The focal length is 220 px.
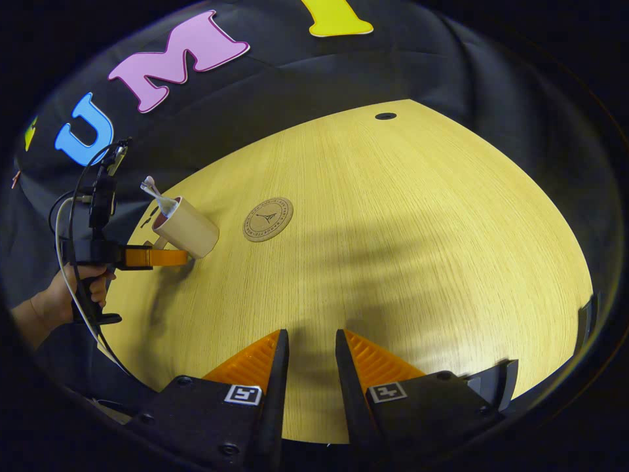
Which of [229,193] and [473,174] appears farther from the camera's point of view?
[229,193]

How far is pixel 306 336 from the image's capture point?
0.592 feet

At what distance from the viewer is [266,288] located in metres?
0.23

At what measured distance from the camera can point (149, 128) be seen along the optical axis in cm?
40.4

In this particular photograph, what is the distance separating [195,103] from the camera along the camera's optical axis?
1.298 ft

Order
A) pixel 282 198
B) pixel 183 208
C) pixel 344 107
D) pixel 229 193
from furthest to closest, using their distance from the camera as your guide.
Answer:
pixel 344 107
pixel 229 193
pixel 282 198
pixel 183 208

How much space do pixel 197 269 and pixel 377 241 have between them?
0.28 m

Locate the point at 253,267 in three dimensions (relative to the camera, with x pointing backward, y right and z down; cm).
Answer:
(-26.2, -7.9, 4.7)

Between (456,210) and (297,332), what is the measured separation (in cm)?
22.7

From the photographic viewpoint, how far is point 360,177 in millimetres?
294

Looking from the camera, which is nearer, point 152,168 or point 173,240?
point 173,240

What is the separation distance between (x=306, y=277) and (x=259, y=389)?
161 millimetres

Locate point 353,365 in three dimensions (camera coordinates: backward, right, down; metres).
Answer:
(-0.094, 0.022, 0.080)

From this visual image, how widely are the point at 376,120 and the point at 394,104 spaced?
0.14 m

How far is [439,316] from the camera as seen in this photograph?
146mm

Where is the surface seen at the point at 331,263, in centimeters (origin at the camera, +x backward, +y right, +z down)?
(-22.3, 1.9, 3.3)

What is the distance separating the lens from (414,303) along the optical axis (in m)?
0.16

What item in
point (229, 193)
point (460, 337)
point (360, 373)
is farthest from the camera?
point (229, 193)

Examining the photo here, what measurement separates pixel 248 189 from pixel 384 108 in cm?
42.0

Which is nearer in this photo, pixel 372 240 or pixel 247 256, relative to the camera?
pixel 372 240

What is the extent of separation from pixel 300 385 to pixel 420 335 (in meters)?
0.12

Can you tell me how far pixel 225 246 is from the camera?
314 millimetres

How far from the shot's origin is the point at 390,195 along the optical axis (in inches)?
9.89
